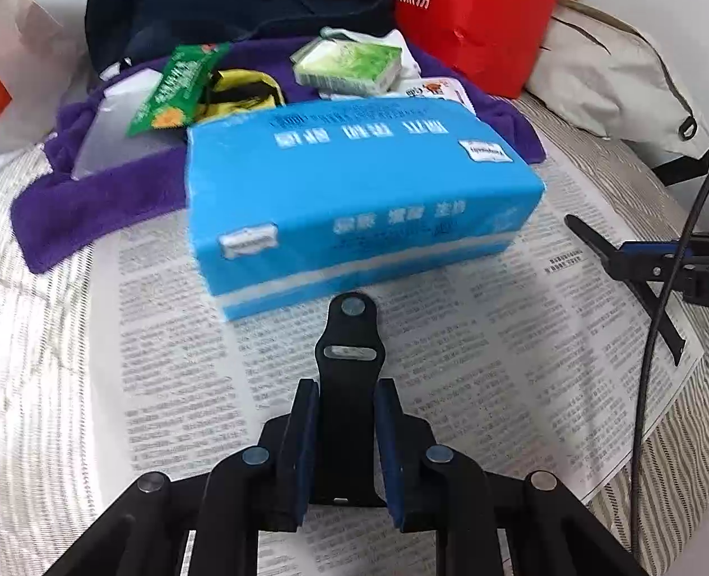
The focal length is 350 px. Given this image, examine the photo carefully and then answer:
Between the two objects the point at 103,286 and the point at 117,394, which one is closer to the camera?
the point at 117,394

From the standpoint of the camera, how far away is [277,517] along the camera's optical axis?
5.8 cm

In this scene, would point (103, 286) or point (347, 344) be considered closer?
point (347, 344)

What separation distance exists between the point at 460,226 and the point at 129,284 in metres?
0.17

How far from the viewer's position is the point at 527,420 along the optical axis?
13.0 cm

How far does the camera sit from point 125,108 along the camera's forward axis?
0.620ft

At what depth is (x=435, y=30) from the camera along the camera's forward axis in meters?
0.29

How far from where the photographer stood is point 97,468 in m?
0.10

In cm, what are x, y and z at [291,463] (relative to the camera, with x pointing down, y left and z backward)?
(4.0, 1.4, -7.1)

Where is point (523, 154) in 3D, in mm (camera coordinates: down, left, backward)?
(-111, -140, -245)

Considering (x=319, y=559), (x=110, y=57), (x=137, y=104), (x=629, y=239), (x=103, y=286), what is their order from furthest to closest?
(x=110, y=57) > (x=629, y=239) > (x=137, y=104) > (x=103, y=286) > (x=319, y=559)

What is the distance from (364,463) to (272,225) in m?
0.09

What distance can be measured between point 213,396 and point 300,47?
0.34m

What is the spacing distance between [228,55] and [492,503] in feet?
1.27

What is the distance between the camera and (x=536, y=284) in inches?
6.98

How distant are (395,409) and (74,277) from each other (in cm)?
19.1

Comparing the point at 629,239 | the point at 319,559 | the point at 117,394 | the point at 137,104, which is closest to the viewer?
the point at 319,559

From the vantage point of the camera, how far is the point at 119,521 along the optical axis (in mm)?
45

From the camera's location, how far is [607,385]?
0.460 ft

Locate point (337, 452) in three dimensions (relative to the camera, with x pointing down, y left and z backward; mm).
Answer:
(54, 6, -105)

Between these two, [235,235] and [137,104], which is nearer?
[235,235]

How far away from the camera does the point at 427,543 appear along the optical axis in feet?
0.33

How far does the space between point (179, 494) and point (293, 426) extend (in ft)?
0.12
